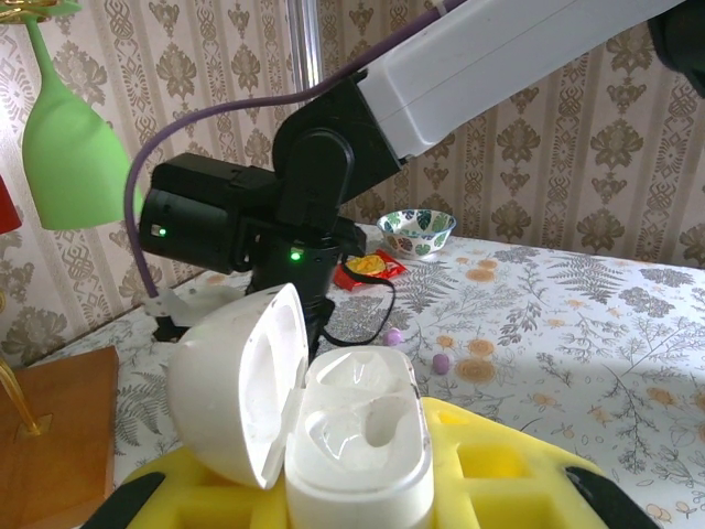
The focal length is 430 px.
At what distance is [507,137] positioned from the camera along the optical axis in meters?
0.706

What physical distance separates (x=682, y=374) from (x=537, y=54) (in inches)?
13.99

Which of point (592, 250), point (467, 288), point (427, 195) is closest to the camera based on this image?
point (467, 288)

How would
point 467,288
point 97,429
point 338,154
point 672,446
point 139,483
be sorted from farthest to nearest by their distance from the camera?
point 467,288
point 97,429
point 672,446
point 338,154
point 139,483

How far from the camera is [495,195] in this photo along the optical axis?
29.65 inches

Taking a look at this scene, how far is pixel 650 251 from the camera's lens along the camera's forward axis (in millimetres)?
666

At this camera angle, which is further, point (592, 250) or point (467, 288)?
point (592, 250)

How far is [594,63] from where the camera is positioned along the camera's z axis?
61.0 cm

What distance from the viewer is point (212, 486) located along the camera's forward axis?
0.061m

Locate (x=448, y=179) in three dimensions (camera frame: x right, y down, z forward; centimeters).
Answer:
(16.9, -15.7, 78.3)

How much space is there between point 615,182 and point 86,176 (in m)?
0.692

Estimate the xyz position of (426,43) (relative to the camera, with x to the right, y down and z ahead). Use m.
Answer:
(0.037, -0.116, 0.224)

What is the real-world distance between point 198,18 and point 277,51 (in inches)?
6.84

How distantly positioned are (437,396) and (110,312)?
44.7 centimetres

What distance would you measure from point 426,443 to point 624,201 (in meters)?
0.731

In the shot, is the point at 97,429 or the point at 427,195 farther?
the point at 427,195

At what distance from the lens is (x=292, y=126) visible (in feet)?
0.771

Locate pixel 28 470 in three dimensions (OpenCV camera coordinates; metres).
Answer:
(-0.254, 0.158, 0.329)

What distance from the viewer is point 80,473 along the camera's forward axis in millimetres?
323

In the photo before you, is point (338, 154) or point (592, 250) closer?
point (338, 154)

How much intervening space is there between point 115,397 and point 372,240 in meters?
0.467

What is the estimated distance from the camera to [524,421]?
36.6cm

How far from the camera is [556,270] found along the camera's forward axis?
616 mm
